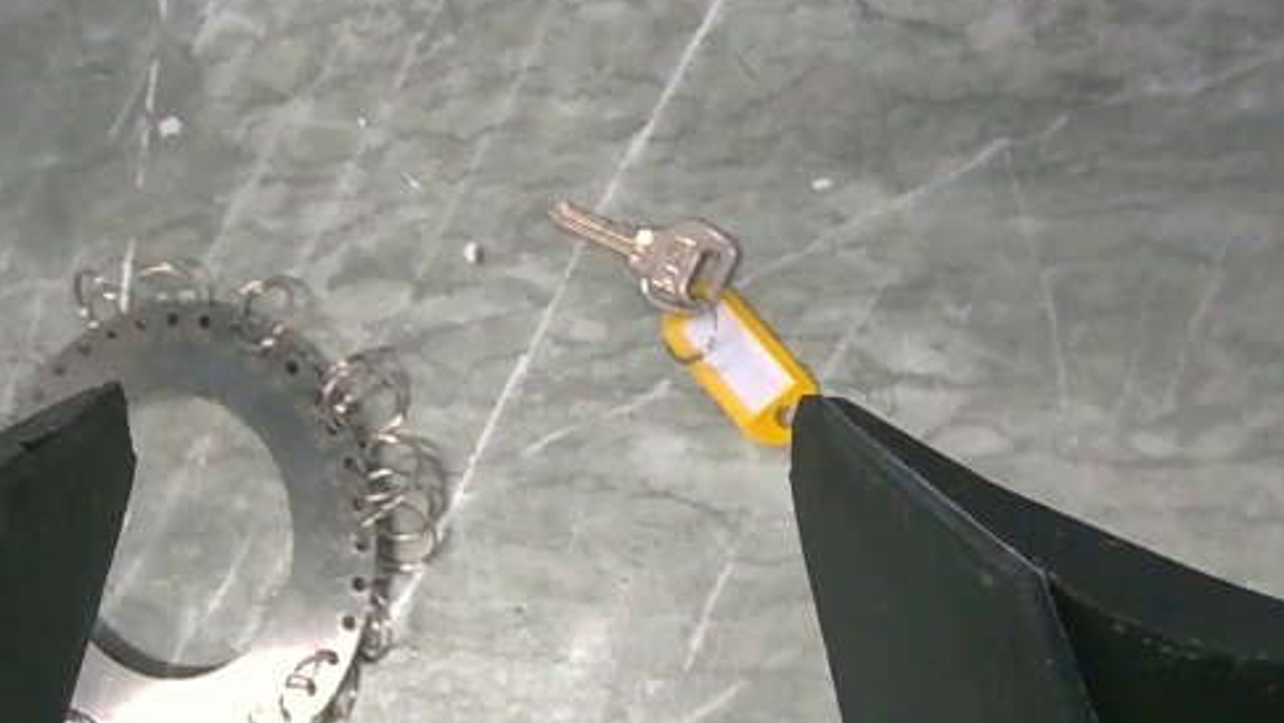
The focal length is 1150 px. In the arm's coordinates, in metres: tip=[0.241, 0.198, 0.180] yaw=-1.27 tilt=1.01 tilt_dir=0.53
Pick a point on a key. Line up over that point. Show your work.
Key: at (657, 255)
Going straight down, the gripper lands at: (702, 401)
Gap right in the image ≈ -0.011 m
Gap up in the image ≈ 0.040 m
Image right, in the arm's axes = (cos(yaw), sin(yaw)) = (cos(-1.27), sin(-1.27)) = (0.296, -0.955)
Image up, in the arm's axes = (-sin(yaw), cos(yaw)) = (0.955, 0.296)
Move = gap right · image right + gap up · image up = -0.011 · (0.296, -0.955) + 0.040 · (0.955, 0.296) = (0.035, 0.022) m
Target = tip + move = (0.241, 0.198) + (0.035, 0.022) = (0.276, 0.220) m
Distance to move = √(0.035² + 0.022²) = 0.041 m
Lined up before moving (within 0.02 m)? 0.041 ≥ 0.02, so no
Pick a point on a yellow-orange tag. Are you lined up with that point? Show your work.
Yellow-orange tag: at (739, 364)
Going straight down, the gripper lands at: (702, 401)
Gap right in the image ≈ 0.011 m
Gap up in the image ≈ 0.010 m
Image right, in the arm's axes = (cos(yaw), sin(yaw)) = (cos(-1.27), sin(-1.27)) = (0.296, -0.955)
Image up, in the arm's axes = (-sin(yaw), cos(yaw)) = (0.955, 0.296)
Move = gap right · image right + gap up · image up = 0.011 · (0.296, -0.955) + 0.010 · (0.955, 0.296) = (0.013, -0.008) m
Target = tip + move = (0.241, 0.198) + (0.013, -0.008) = (0.254, 0.190) m
Distance to move = √(0.013² + (-0.008)²) = 0.015 m
Lined up (within 0.02 m)? 0.015 < 0.02, so yes
